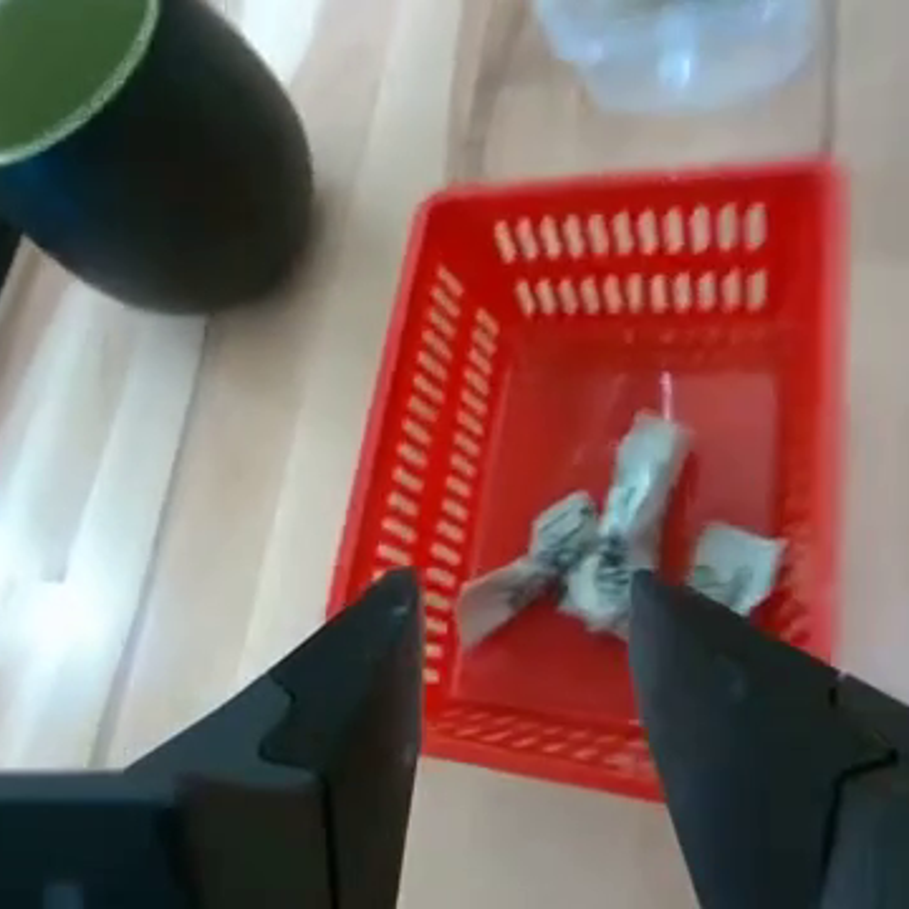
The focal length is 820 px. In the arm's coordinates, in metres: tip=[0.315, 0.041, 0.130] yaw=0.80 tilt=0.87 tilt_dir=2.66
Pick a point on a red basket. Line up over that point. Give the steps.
Red basket: at (612, 299)
Where the gripper would land: (650, 741)
Offset right in the image ≈ 0.005 m (as if seen from straight overhead; perspective puts the point's pixel left of the landing spot)
Offset up in the image ≈ 0.127 m
Image right, in the arm's axes = (cos(yaw), sin(yaw)) = (cos(0.80), sin(0.80)) = (0.697, 0.717)
Image up, in the arm's axes = (-sin(yaw), cos(yaw)) = (-0.717, 0.697)
Move = offset right · image right + offset up · image up = 0.005 · (0.697, 0.717) + 0.127 · (-0.717, 0.697) = (-0.088, 0.092) m
Goal = tip + move = (0.315, 0.041) + (-0.088, 0.092) = (0.227, 0.133) m
Distance to move = √((-0.088)² + 0.092²) = 0.127 m
Lined up to begin with (within 0.02 m)? 0.127 ≥ 0.02, so no
